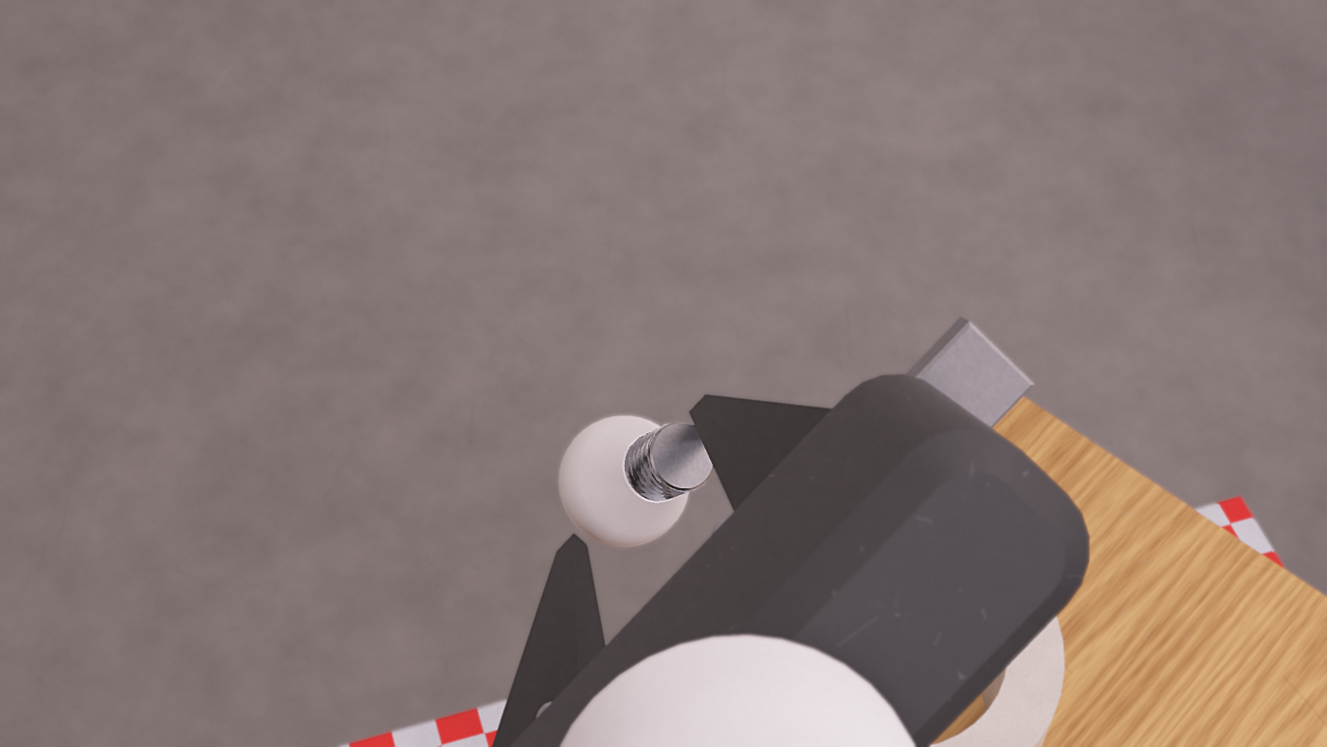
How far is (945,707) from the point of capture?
0.20 metres

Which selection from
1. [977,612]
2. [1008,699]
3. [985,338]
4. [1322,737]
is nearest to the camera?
[977,612]

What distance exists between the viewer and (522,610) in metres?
1.49

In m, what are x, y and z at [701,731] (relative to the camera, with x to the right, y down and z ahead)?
(0.003, 0.032, 0.165)

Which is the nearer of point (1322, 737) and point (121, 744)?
point (1322, 737)

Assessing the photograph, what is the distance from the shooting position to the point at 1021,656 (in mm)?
586

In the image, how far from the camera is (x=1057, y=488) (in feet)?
0.65

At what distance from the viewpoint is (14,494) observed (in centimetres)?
155.4

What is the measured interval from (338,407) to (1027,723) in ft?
3.67

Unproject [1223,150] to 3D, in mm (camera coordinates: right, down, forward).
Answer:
(554, -221, 1813)

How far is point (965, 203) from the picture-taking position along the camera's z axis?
1.77m

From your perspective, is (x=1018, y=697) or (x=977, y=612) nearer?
(x=977, y=612)

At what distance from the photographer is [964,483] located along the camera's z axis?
0.19 metres

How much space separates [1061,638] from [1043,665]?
12 mm

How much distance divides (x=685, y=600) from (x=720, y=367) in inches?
55.89

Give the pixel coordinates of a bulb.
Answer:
(630, 478)

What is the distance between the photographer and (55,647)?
1464 millimetres

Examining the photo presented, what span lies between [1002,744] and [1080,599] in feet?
0.34
